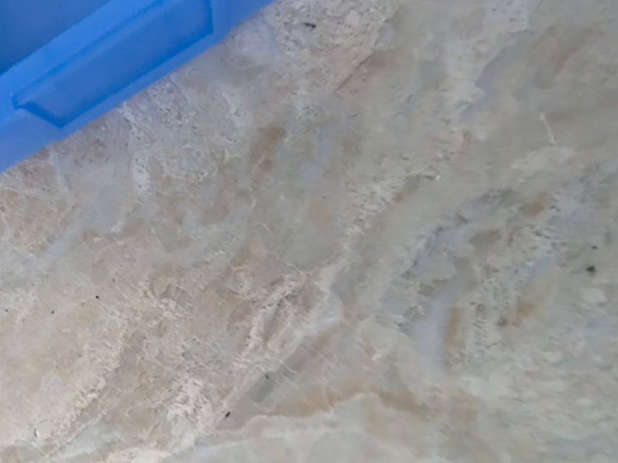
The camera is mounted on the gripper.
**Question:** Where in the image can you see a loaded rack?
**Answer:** I can't see the loaded rack here.

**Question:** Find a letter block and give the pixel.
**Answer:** I can't tell, because I don't see any letter block.

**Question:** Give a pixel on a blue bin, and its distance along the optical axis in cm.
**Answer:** (109, 57), 17.9 cm

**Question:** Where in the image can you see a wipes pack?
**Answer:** This photo doesn't show any wipes pack.

